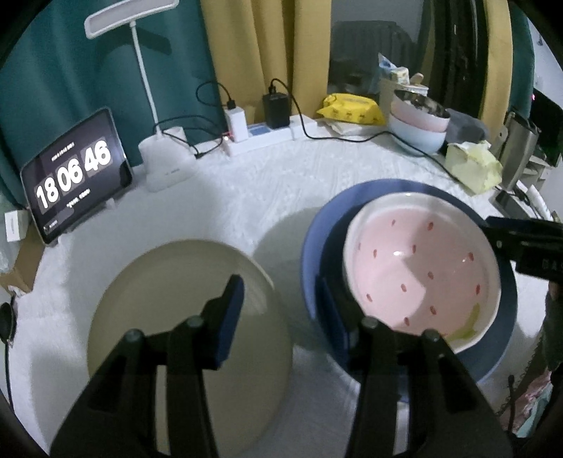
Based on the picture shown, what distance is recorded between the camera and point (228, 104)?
1.082ft

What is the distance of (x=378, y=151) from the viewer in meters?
0.351

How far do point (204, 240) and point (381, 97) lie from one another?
0.513 metres

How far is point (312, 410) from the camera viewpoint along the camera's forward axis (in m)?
0.116

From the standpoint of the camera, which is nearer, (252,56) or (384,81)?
(252,56)

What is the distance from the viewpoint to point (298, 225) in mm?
246

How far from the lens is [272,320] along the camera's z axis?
143 mm

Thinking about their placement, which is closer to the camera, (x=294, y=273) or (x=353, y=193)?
(x=353, y=193)

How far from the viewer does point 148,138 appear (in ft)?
1.068

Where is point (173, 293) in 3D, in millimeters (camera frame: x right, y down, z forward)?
(-101, 62, 180)

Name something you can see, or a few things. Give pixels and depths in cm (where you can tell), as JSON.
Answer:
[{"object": "blue plate", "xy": [313, 254], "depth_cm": 12.4}, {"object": "cream plate", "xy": [182, 310], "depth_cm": 17.2}, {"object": "tablet clock", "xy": [73, 175]}, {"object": "pink bowl", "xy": [422, 267], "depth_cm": 15.1}]

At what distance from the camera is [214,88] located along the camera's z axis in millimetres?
375

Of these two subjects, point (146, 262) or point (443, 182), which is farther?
point (443, 182)

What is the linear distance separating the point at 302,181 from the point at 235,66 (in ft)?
0.858

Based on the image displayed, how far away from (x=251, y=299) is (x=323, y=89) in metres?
0.454

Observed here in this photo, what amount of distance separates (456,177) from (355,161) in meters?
0.191

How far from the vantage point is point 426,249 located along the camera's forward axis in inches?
5.95

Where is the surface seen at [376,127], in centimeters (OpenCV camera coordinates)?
(19.9, -20.7, 38.1)
